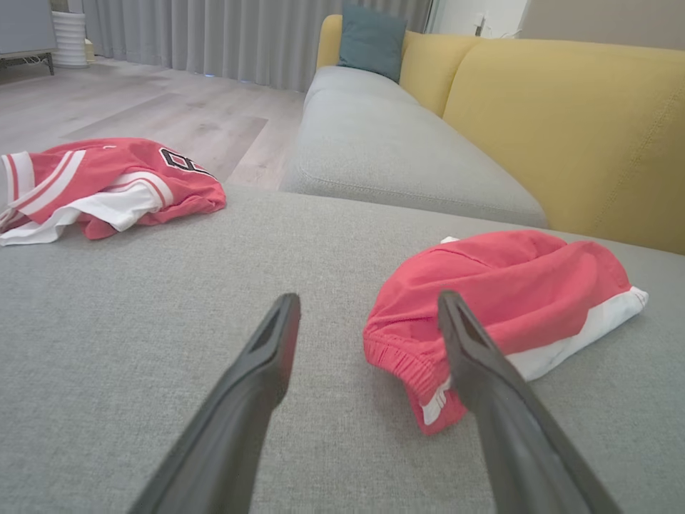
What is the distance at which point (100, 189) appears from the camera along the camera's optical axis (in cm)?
35.4

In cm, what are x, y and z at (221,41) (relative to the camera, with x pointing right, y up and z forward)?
(-110.2, 197.8, 330.3)

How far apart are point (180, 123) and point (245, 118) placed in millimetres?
449

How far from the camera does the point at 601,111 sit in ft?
2.167

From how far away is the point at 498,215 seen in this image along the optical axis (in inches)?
26.62

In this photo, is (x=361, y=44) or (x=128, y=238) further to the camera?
(x=361, y=44)

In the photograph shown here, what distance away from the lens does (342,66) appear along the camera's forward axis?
256.5 cm

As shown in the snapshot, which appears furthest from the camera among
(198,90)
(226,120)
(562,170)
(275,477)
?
(198,90)

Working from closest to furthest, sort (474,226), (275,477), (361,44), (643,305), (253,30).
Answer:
(275,477), (643,305), (474,226), (361,44), (253,30)

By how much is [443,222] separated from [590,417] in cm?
28.8

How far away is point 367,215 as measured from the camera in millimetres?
444

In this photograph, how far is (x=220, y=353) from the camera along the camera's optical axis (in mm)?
227

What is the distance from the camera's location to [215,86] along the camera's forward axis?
3.038 m

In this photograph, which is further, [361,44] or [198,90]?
[198,90]

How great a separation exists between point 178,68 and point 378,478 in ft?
13.256

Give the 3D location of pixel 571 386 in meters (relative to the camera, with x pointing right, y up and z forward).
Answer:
(0.168, -0.095, 0.238)

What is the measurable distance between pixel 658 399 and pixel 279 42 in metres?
3.829

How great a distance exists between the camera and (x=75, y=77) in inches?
98.02

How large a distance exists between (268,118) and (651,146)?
220.7cm

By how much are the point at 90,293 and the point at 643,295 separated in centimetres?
47.9

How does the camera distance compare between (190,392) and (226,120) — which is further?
(226,120)

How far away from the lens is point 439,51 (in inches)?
69.45

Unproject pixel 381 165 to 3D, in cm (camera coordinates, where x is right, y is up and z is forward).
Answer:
(7.8, 18.0, 69.7)
